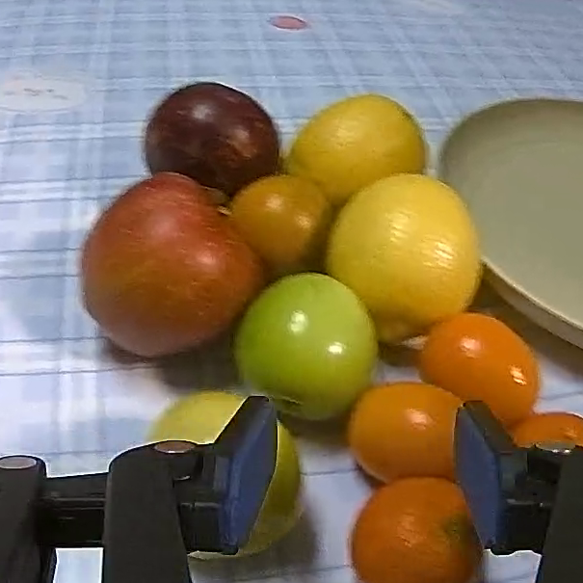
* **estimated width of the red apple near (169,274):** 6 centimeters
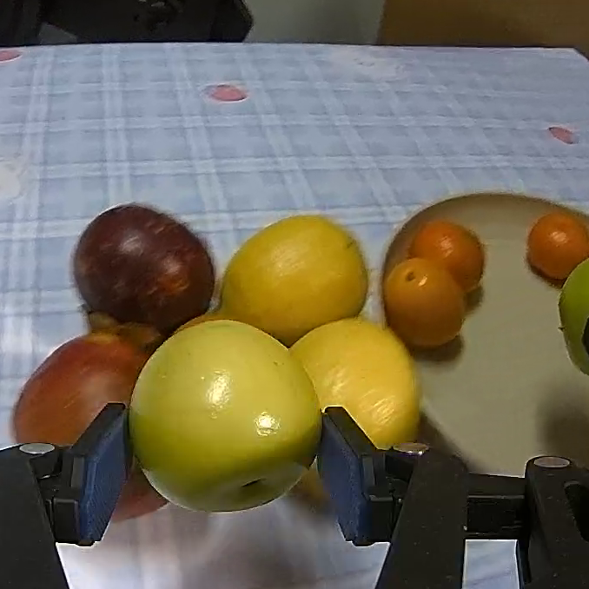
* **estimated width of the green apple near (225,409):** 4 centimeters
